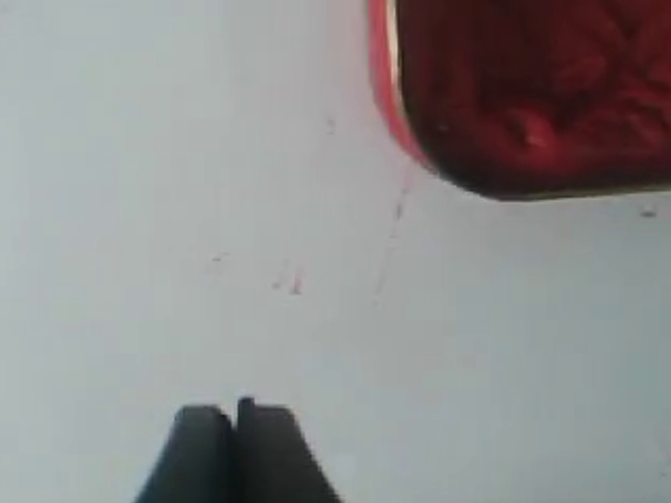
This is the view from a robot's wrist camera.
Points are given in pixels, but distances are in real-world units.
Tell me how far it is between pixel x=636, y=205 and pixel x=627, y=243.
about 9 mm
Between pixel x=653, y=203 and pixel x=663, y=116, how far is it?
about 23 mm
What distance is pixel x=653, y=203 from the camera at?
about 242 mm
does pixel x=457, y=150 exceed 100 mm in distance from the camera
yes
Please verify whether the lens is less than 100 mm from pixel x=118, y=175.
no
Estimate the distance from the camera to pixel x=663, y=116.
about 227 mm
Pixel x=627, y=243 is how far from the camera?
about 243 mm
What depth would a depth sensor at the camera report for pixel x=148, y=139?
about 213 mm
